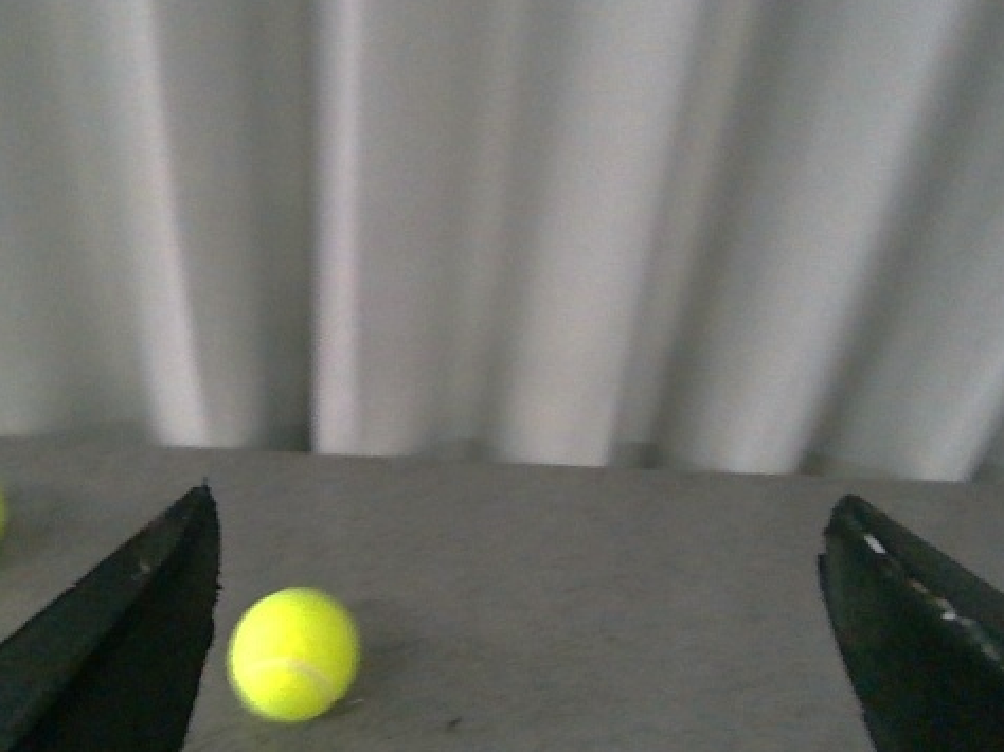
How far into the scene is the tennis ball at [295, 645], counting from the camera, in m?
0.444
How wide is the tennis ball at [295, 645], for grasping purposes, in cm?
7.1
